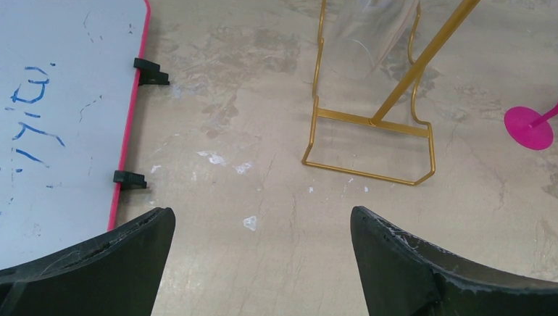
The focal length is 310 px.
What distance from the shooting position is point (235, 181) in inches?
14.95

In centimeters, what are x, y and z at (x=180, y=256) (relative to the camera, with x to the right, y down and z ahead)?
(-10.7, 10.8, 33.6)

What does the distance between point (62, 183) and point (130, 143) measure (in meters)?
0.107

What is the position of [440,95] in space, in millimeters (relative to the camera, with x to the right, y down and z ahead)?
(246, -95, 475)

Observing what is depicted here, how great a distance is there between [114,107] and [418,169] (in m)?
0.386

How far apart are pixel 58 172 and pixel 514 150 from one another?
571 millimetres

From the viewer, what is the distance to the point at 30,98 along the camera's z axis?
283 millimetres

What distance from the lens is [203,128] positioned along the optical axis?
15.96 inches

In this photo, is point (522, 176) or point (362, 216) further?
point (522, 176)

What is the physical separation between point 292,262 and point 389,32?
25.1 cm

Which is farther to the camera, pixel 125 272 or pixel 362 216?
pixel 362 216

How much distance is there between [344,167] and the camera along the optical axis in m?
0.405

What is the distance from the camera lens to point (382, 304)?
0.105 meters

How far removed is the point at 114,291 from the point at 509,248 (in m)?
0.450

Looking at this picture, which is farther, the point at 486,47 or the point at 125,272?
the point at 486,47

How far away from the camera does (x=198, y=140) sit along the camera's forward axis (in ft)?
1.305

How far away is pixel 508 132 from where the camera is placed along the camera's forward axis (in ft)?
1.505

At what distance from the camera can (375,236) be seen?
112 millimetres

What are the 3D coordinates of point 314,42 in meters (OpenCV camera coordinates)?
(0.055, -0.182, 0.492)

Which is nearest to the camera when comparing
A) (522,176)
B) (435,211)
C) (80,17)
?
(80,17)

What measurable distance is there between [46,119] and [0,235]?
10.8 cm

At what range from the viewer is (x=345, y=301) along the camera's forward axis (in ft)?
1.102

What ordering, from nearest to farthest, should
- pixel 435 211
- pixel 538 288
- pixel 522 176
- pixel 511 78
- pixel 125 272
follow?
pixel 538 288, pixel 125 272, pixel 435 211, pixel 522 176, pixel 511 78
